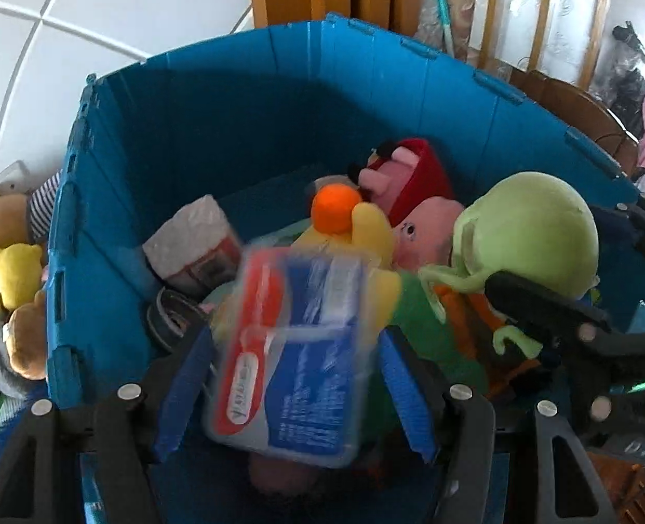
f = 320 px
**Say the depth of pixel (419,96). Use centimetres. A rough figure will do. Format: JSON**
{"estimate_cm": 34}

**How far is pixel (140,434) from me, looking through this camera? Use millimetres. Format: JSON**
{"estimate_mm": 60}

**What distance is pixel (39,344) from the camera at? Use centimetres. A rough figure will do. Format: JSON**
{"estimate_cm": 26}

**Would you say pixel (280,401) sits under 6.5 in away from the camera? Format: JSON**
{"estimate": true}

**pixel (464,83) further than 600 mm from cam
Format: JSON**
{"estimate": false}

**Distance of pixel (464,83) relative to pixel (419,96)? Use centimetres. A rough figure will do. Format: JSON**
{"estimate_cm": 7}

